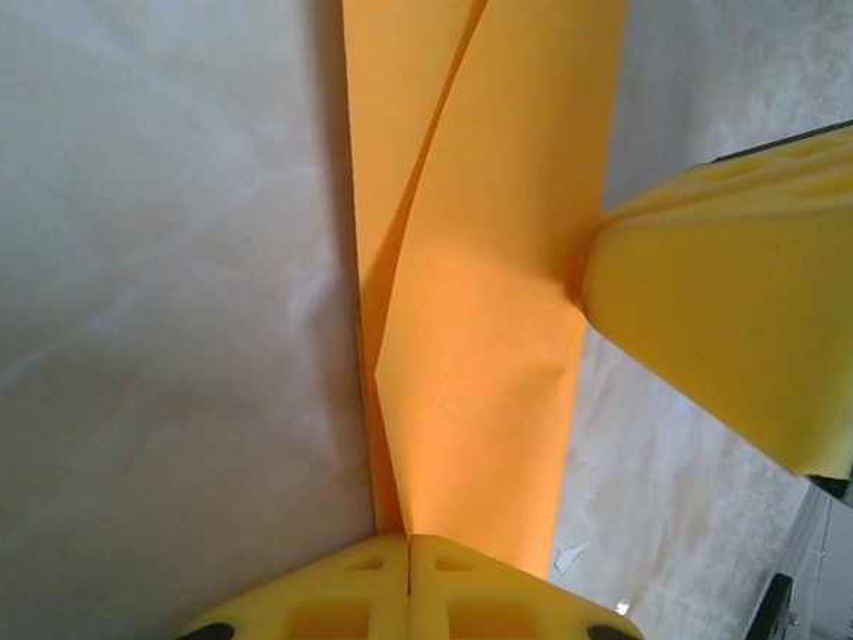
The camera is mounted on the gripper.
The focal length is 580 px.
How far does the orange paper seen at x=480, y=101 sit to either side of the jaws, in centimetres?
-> 1.1 cm right
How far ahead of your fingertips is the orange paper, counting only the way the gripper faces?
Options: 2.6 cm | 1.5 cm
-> 2.6 cm
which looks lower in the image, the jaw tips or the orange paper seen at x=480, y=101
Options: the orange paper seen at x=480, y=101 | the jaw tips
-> the jaw tips
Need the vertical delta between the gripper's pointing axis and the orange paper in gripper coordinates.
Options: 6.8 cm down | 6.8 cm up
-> 6.8 cm up
